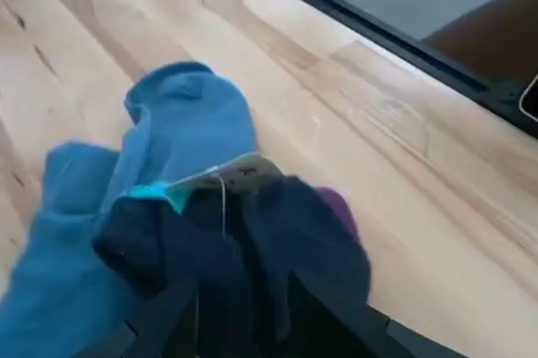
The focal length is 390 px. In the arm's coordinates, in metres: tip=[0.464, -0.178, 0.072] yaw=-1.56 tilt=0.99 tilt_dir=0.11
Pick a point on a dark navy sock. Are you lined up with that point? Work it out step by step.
Dark navy sock: pixel (246, 277)
Where the gripper would land if lowered vertically: (252, 304)
Offset right in the image ≈ -0.001 m
Offset up in the image ≈ 0.007 m
Image right, in the arm's axes = (cos(yaw), sin(yaw)) = (cos(-1.56), sin(-1.56)) = (0.011, -1.000)
Image up, in the arm's axes = (-sin(yaw), cos(yaw)) = (1.000, 0.011)
Move = offset right * image right + offset up * image up = -0.001 * (0.011, -1.000) + 0.007 * (1.000, 0.011) = (0.007, 0.001) m
Goal = tip + move = (0.464, -0.178) + (0.007, 0.001) = (0.471, -0.177) m
Length of the move = sqrt(0.007^2 + 0.001^2) = 0.007 m
Lined up (within 0.02 m)? 0.007 < 0.02, so yes
